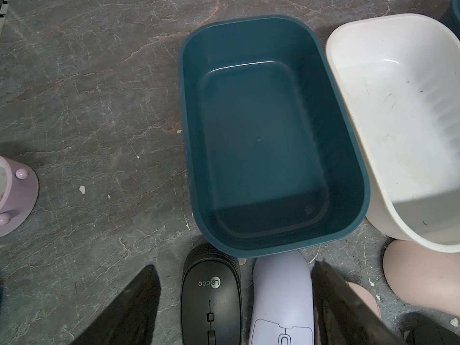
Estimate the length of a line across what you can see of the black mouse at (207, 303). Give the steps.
True span ≈ 5.6 cm
Edge pixels: (180, 303), (241, 303)
Span in the image = 241 - 180 = 61 px
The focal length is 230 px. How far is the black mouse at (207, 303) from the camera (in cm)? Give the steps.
Distance from the camera = focal length * true span / span in the image = 230 * 5.6 / 61 = 21.1 cm
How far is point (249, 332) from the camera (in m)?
0.22
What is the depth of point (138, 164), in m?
0.28
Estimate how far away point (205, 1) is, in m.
0.37
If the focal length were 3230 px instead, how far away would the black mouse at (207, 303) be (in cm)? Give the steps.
Distance from the camera = focal length * true span / span in the image = 3230 * 5.6 / 61 = 296.5 cm
